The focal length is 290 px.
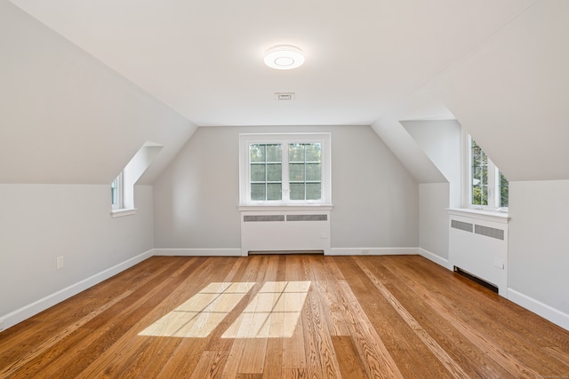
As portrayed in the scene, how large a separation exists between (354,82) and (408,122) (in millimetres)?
1582

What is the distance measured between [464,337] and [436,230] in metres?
2.52

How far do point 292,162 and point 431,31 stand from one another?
344 centimetres

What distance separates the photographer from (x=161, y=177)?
5.17 metres

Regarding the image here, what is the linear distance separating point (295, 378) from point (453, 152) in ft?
12.6

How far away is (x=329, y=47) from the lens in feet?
7.59

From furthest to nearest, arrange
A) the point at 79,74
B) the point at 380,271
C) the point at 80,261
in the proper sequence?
the point at 380,271 > the point at 80,261 > the point at 79,74

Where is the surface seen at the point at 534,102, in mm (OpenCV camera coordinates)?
(1871, -651, 2203)

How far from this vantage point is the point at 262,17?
75.2 inches

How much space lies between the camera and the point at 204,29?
204cm

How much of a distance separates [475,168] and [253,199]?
347 centimetres

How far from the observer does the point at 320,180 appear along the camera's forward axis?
535cm

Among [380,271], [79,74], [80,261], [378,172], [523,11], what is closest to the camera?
[523,11]

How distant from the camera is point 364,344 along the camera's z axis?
2.23 m

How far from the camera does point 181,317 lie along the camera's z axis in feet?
8.93

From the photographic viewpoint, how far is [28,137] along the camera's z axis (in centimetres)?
240

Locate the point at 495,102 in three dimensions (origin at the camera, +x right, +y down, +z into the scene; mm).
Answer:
(1797, -741, 2508)

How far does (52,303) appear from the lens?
2.98 m

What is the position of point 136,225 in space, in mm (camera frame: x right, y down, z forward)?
(-2327, 573, 4633)

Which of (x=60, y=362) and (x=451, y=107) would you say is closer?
(x=60, y=362)

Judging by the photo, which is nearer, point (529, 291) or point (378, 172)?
point (529, 291)

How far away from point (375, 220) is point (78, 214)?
4.35 m

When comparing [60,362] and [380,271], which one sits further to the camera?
[380,271]
